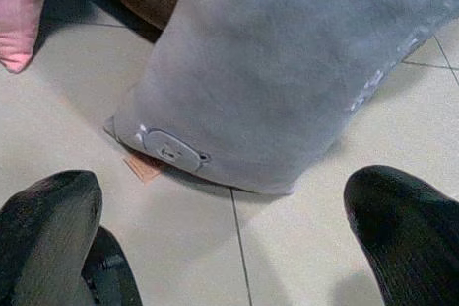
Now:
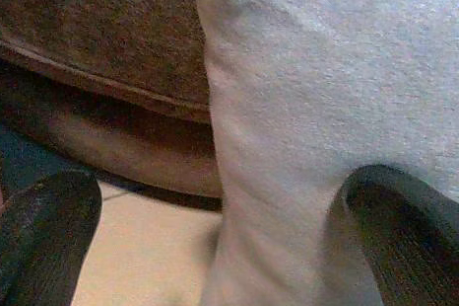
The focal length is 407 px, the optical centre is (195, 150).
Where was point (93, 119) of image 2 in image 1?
out of view
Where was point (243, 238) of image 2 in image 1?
out of view
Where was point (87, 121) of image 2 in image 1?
out of view
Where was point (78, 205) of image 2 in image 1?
on the gripper
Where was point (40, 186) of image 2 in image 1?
on the gripper
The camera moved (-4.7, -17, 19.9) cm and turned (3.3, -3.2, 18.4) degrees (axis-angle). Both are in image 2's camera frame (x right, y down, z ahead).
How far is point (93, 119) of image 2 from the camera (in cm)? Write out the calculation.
In image 1: out of view, so can't triangulate
Depth ≈ 33.0 cm
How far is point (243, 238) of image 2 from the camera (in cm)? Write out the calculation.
In image 1: out of view, so can't triangulate
Depth ≈ 14.5 cm
